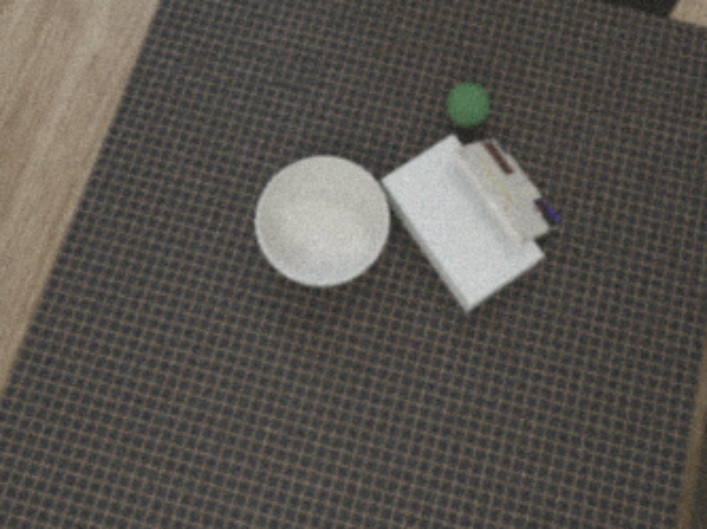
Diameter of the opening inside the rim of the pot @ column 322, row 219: 10.9 cm
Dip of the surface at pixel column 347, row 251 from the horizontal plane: 1°
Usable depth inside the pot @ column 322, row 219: 4.2 cm
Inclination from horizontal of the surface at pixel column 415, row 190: 0°
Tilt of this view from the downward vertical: 13°
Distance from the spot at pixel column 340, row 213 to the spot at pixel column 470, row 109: 15.1 cm
